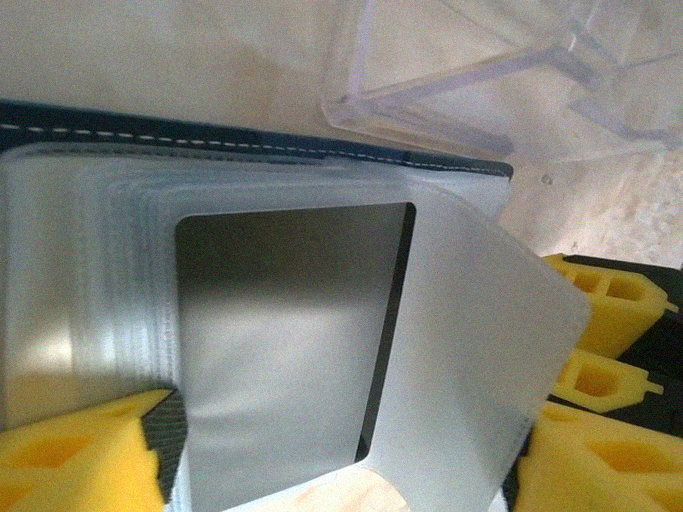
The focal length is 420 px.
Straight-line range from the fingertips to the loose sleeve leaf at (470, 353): 0.032 metres.
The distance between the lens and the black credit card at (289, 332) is 0.102 metres.
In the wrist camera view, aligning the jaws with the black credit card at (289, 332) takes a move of 0.012 metres to the left and 0.012 metres up.
